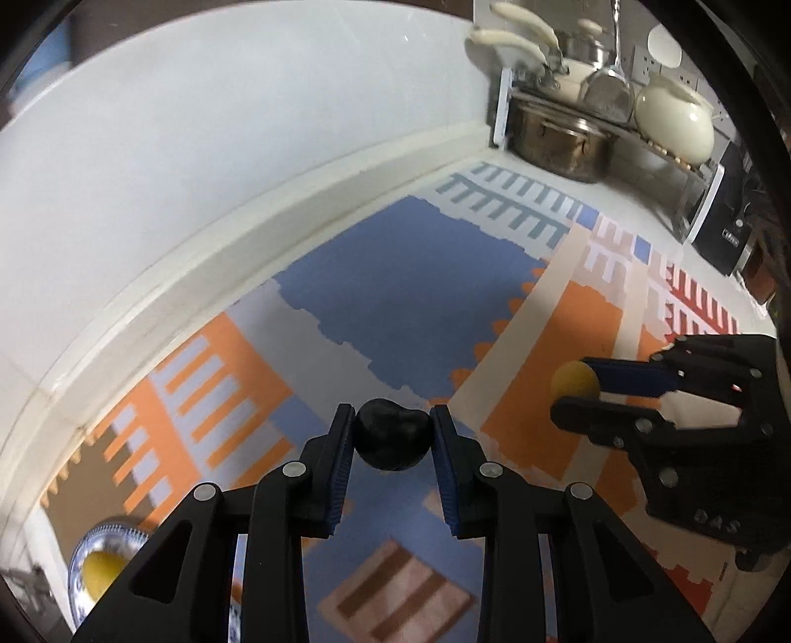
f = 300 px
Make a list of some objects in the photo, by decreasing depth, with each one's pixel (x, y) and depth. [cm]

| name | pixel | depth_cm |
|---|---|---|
| stainless steel pot | [573, 148] | 35.3 |
| patterned placemat | [467, 292] | 24.0 |

